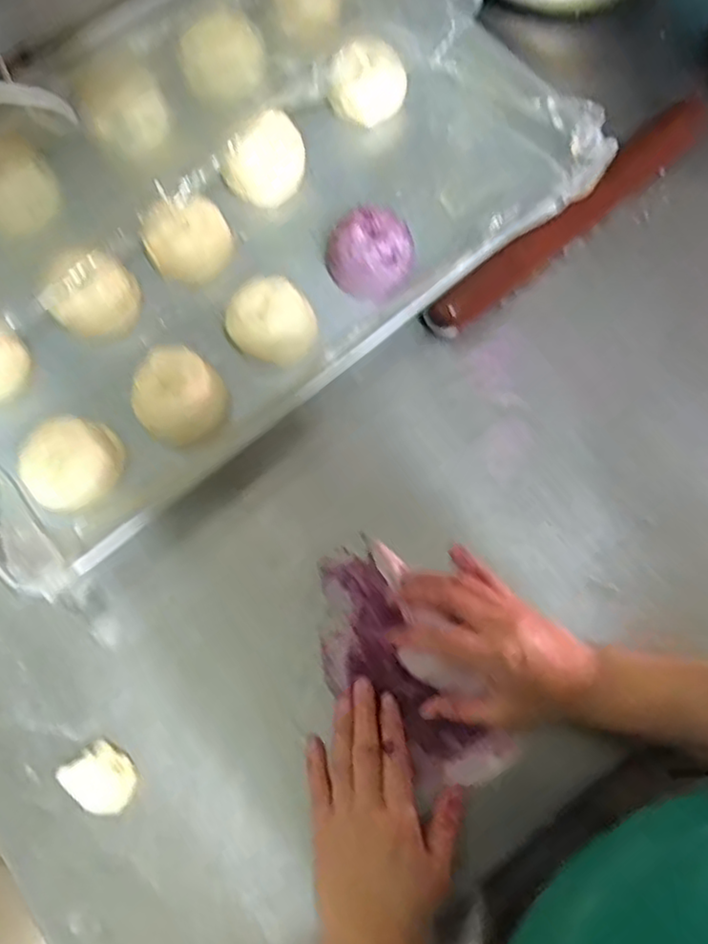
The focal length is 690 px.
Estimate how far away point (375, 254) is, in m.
0.56
